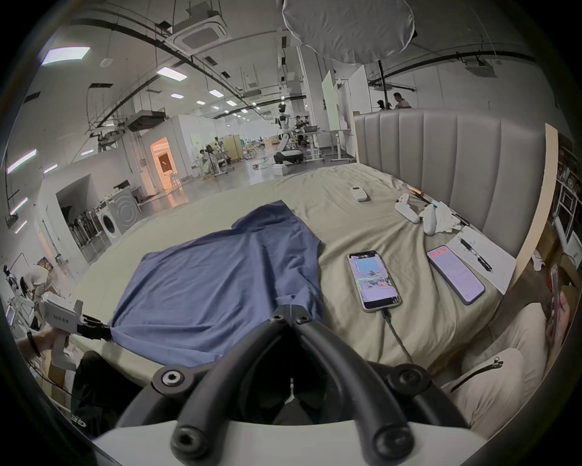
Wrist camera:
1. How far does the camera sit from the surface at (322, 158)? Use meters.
Looks like 3.90 m.
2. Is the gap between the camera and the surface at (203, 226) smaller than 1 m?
yes
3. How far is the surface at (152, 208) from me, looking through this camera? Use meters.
It's about 4.01 m away.
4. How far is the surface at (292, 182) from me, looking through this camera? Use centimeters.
I'd estimate 96 cm.
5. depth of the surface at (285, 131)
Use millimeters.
Looks like 3484 mm.
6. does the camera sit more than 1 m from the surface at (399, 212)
no
